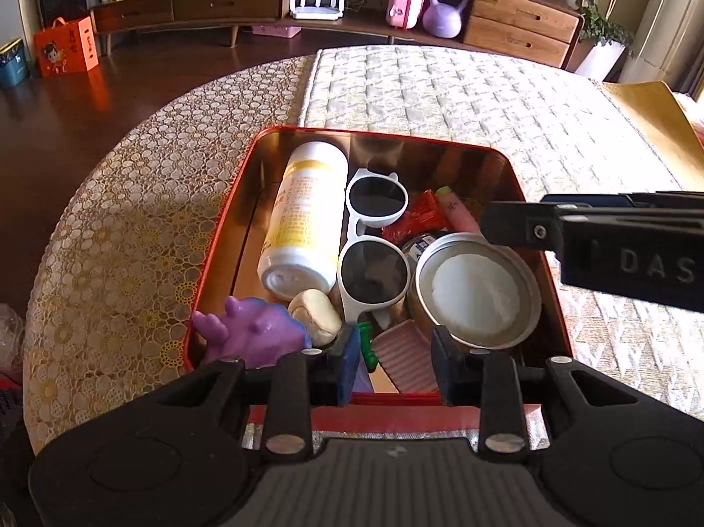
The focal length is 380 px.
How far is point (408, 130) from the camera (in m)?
0.370
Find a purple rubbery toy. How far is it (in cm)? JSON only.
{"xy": [253, 329], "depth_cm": 14.5}
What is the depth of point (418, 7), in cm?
139.9
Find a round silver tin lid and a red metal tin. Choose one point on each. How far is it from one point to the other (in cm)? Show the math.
Round silver tin lid: pixel (477, 292), depth ≈ 20.4 cm
Red metal tin: pixel (220, 232), depth ≈ 18.1 cm
Offset across the image ≈ 14.1 cm
Depth offset = 20.4 − 18.1 = 2.3 cm
Distance = √(offset across the image² + depth offset²) = √(14.1² + 2.3²) = 14.3 cm
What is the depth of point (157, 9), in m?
1.272
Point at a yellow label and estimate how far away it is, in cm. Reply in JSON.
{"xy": [308, 222], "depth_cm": 20.6}
